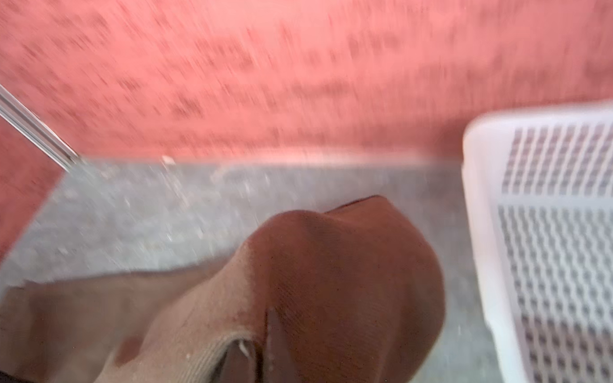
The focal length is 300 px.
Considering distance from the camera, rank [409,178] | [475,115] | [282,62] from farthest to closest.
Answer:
[409,178] > [475,115] > [282,62]

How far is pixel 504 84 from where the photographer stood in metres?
0.37

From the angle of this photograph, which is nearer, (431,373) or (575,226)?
(431,373)

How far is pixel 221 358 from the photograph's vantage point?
0.267ft

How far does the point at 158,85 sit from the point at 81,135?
0.32 m

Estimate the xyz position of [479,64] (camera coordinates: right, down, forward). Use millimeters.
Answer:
(183, -131, 353)

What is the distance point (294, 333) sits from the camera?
0.10m

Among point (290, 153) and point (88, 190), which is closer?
point (290, 153)

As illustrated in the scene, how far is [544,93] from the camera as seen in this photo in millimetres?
375

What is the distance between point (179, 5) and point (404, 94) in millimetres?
295

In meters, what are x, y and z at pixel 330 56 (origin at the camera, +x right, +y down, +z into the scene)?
(0.027, -0.153, 0.362)

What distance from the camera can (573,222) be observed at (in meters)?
0.39

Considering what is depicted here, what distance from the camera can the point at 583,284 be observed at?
359 millimetres

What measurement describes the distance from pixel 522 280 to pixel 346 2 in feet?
1.07

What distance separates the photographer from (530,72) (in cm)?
35.6

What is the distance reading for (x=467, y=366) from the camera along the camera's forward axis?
0.34 m

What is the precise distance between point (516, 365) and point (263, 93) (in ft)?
1.19

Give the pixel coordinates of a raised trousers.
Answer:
(340, 292)
